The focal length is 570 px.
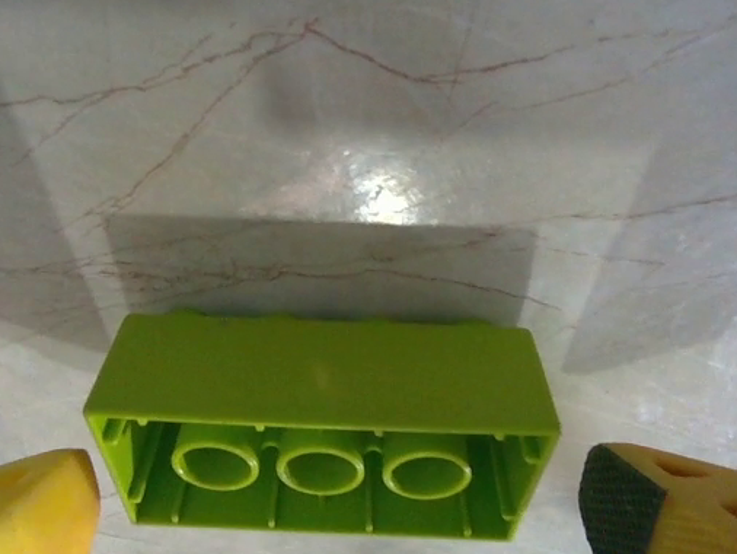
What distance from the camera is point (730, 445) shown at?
119 mm

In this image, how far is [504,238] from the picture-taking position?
0.085 meters

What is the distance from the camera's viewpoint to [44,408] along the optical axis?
112mm

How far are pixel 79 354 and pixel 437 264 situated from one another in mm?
67

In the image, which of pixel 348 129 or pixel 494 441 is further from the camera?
pixel 494 441

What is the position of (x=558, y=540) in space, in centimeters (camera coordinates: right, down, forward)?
(4.7, 6.5, 14.6)

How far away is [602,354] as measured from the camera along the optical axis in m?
0.102

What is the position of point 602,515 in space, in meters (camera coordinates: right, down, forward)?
(0.036, 0.037, 0.091)

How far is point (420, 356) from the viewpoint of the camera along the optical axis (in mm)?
85

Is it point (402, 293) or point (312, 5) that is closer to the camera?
point (312, 5)

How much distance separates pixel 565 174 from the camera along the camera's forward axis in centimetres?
7.8

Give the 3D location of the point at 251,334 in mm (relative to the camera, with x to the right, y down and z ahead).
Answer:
(-18, 9, 87)

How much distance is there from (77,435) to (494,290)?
9.1 centimetres

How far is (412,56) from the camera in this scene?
0.067 m

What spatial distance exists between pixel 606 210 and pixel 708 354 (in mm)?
39

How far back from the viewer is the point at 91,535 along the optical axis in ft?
0.296

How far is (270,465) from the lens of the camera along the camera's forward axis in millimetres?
98

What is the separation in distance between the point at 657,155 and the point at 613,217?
1.0 centimetres

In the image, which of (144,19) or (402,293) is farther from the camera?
(402,293)

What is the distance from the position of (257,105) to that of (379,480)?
0.214 feet
